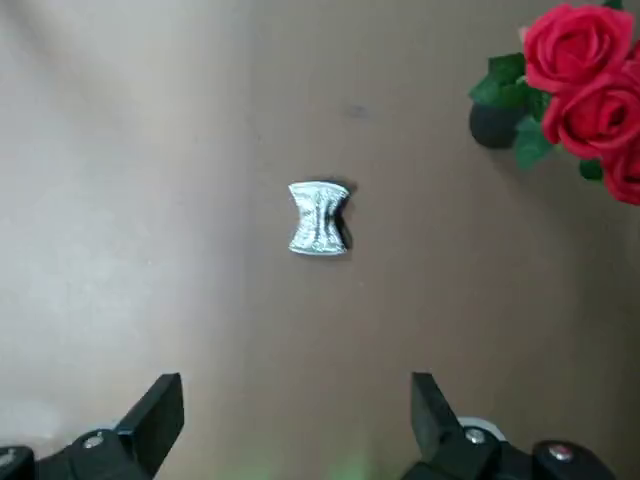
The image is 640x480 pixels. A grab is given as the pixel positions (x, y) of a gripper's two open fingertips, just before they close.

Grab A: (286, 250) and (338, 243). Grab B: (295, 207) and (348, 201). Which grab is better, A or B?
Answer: B

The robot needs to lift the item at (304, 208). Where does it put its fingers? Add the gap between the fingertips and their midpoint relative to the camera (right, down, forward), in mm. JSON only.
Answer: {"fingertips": [[292, 221], [344, 213]], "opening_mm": 87, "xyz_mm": [-4, -40, 637]}

